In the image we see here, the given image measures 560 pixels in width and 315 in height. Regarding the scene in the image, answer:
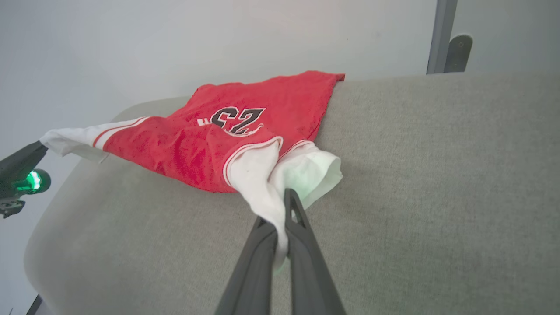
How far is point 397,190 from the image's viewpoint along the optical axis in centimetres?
21.7

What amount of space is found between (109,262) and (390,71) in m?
0.677

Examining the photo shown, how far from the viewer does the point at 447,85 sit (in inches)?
10.75

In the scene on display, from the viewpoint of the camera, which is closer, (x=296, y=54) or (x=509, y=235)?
(x=509, y=235)

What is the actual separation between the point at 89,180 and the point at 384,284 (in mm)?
578

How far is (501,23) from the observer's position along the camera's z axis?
0.420m

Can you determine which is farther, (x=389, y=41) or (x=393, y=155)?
(x=389, y=41)

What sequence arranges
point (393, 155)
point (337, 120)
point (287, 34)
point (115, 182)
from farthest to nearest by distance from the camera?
point (287, 34), point (115, 182), point (337, 120), point (393, 155)

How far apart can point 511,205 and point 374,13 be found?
41.7 cm

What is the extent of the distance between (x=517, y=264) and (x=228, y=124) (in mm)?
350

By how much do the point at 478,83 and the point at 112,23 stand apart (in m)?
0.922

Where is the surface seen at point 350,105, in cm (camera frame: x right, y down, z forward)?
(10.3, -7.4, 30.7)

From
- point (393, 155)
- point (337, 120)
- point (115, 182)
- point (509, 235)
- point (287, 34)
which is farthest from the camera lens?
point (287, 34)

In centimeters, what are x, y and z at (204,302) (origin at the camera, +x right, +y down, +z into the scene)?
(-8.0, 15.6, 23.0)

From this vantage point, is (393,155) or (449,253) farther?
(393,155)

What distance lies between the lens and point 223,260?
0.243 metres

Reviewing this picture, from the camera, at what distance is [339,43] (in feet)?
1.662

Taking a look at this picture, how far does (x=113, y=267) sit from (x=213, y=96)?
0.327 m

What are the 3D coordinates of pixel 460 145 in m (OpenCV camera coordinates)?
(0.191, -0.012, 0.221)

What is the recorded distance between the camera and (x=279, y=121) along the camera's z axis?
0.305 meters

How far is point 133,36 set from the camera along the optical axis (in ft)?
2.240

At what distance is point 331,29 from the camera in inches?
19.13

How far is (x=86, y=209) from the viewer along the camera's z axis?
0.410 meters
